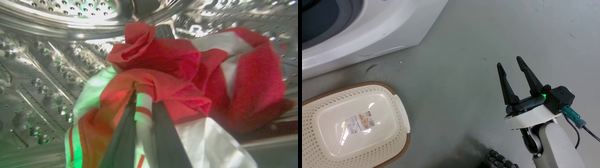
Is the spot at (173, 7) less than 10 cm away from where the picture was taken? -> No
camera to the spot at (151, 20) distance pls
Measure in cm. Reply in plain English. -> 30.0 cm from the camera.
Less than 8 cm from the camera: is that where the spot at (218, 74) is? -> No
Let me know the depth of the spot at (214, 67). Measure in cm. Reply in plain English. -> 15.8 cm or so.
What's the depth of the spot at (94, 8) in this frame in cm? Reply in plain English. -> Around 26.7 cm.
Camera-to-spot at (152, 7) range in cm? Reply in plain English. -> The depth is 28.2 cm.
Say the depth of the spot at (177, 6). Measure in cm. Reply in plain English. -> It's about 27.7 cm away.
